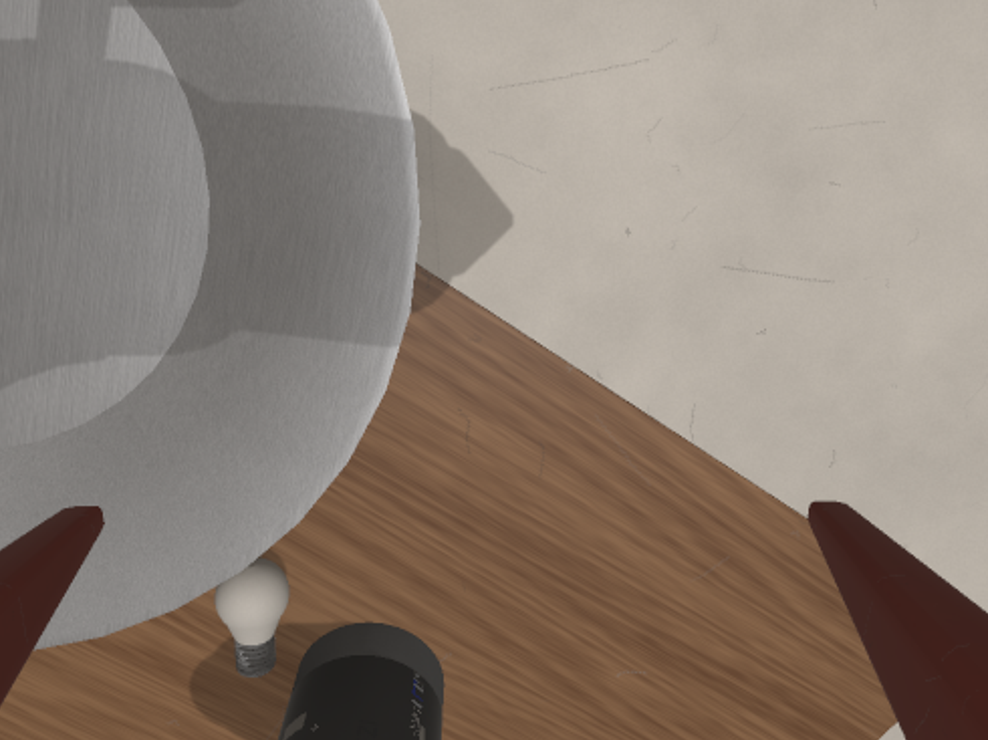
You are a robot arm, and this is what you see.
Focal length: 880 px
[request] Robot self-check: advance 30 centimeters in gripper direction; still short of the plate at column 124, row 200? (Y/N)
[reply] N
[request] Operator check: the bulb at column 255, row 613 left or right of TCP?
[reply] left
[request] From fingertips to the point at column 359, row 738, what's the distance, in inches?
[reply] 6.0 inches
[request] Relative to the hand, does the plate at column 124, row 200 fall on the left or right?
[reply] left
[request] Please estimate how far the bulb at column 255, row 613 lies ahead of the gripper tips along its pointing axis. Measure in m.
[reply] 0.108 meters
